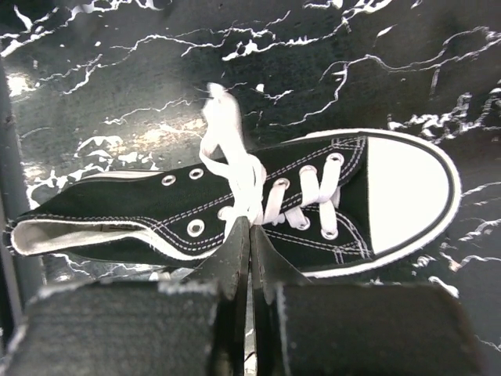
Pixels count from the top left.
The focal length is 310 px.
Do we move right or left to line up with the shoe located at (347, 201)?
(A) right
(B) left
A
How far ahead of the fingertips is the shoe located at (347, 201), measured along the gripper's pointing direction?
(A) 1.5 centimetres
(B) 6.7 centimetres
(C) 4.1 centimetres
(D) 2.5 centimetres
D
